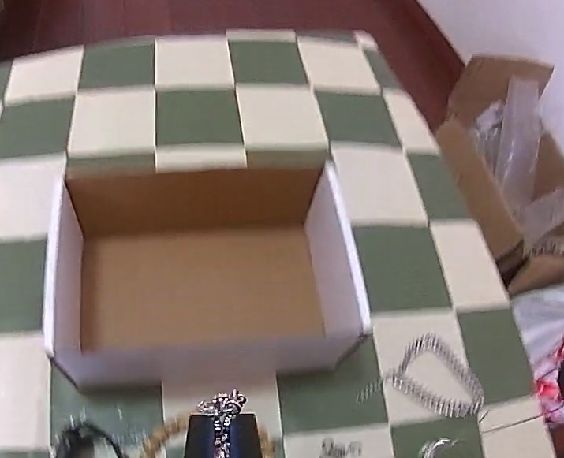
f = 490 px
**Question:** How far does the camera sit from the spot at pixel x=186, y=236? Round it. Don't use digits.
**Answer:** thirty-five centimetres

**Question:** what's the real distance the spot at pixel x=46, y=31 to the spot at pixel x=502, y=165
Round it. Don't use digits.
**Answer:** one hundred seventeen centimetres

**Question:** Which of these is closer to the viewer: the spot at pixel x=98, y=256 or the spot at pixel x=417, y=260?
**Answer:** the spot at pixel x=98, y=256

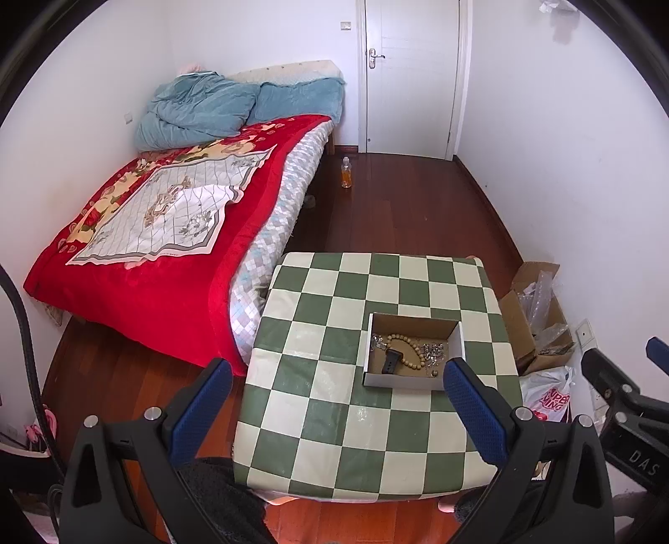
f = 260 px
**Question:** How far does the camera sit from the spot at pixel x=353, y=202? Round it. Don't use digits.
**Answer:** one hundred sixty-four centimetres

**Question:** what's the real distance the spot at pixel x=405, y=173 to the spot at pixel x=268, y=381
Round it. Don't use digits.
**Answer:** one hundred ninety-six centimetres

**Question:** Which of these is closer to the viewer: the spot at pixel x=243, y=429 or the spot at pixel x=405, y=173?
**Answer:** the spot at pixel x=243, y=429

